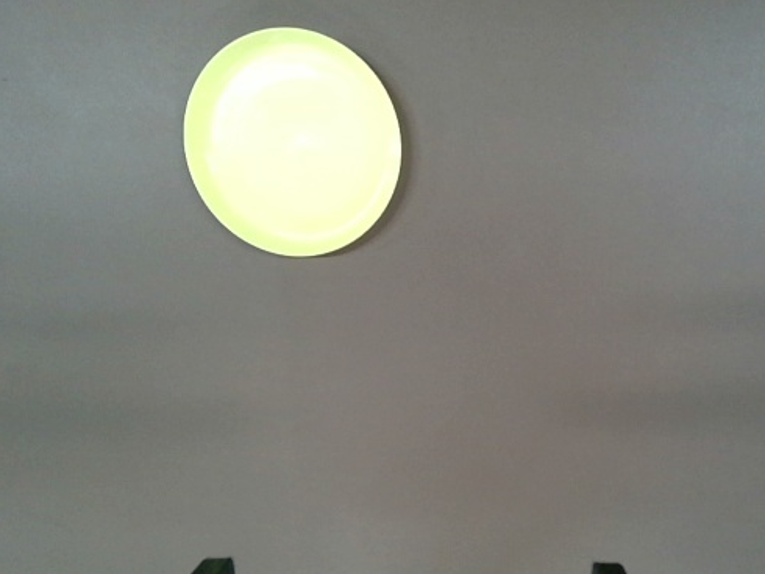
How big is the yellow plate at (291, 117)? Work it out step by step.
Physical size: about 18.5 cm
Opposite edges: (292, 28), (292, 255)
Size in the image = 255 - 28 = 227 px
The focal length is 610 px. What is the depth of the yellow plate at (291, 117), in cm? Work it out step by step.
Distance from the camera = focal length * physical size / size in the image = 610 * 18.5 / 227 = 49.7 cm
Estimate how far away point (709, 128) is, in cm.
52.2
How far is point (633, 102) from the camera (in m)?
0.516
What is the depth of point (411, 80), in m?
0.512
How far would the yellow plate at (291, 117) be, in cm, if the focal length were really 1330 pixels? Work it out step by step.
Distance from the camera = focal length * physical size / size in the image = 1330 * 18.5 / 227 = 108.4 cm
